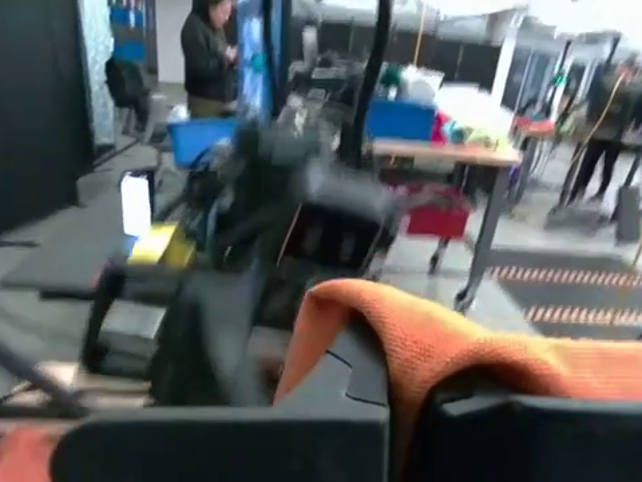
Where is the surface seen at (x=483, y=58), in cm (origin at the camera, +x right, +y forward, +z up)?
(142.8, 371.8, 159.9)

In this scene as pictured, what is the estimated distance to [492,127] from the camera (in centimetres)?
239.2

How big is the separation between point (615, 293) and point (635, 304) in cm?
15.0

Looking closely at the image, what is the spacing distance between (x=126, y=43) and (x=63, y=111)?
1.290m

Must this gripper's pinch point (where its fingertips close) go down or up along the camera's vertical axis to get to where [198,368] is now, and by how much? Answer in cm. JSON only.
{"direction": "down", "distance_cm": 3.1}

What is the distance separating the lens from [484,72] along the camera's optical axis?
3742mm

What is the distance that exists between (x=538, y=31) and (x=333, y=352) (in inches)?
179.90

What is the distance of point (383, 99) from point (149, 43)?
117.35 inches

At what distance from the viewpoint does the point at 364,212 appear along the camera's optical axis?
21.5cm

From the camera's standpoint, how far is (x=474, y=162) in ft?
7.879

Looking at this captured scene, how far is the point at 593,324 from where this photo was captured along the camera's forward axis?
8.782ft

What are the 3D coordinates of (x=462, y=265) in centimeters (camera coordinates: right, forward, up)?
(104.7, 315.2, -18.4)

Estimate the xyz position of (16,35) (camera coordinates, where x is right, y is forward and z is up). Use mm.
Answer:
(-1856, 2720, 1254)

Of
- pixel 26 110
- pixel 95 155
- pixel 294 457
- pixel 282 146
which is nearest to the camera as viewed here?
pixel 294 457

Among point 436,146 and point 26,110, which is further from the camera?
point 26,110

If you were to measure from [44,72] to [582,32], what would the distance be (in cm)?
431.1

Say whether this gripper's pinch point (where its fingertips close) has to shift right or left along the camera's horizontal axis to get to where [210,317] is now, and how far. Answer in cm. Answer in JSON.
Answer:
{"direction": "left", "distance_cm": 5.9}

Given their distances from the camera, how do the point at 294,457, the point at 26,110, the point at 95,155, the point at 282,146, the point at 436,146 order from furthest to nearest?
the point at 95,155
the point at 26,110
the point at 436,146
the point at 282,146
the point at 294,457

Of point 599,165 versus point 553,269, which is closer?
point 553,269

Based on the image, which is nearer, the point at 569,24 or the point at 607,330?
the point at 607,330

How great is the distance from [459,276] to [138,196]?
94.79 inches

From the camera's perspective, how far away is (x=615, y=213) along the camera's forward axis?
13.395 feet

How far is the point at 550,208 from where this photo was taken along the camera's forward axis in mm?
4591

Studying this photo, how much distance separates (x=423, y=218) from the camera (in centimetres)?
252.3

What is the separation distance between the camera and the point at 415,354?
7.4 cm

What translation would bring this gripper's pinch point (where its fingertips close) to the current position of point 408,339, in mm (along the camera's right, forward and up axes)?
(0, -30, 1)

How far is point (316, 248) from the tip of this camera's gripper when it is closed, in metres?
0.116
